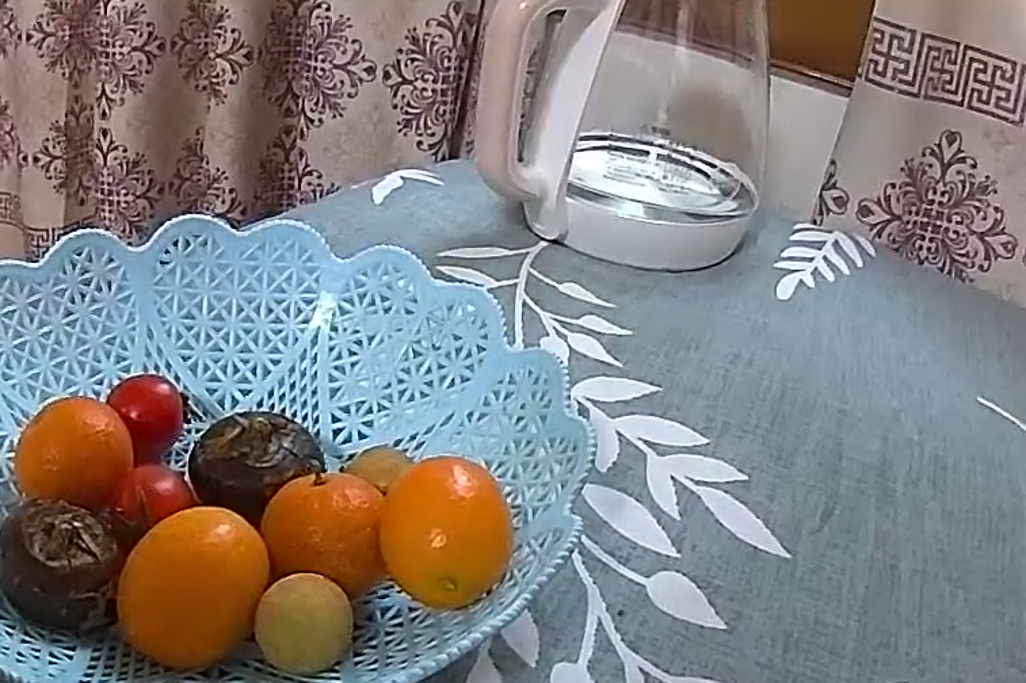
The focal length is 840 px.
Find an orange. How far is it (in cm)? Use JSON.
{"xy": [443, 527], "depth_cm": 20.9}
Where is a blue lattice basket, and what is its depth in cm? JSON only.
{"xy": [376, 351], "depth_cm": 30.6}
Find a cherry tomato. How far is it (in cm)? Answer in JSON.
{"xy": [157, 491], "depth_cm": 22.5}
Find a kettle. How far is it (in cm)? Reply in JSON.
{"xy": [639, 155], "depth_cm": 47.0}
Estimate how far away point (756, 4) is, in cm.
40.8
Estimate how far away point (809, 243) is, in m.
0.54
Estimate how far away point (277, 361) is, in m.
0.30
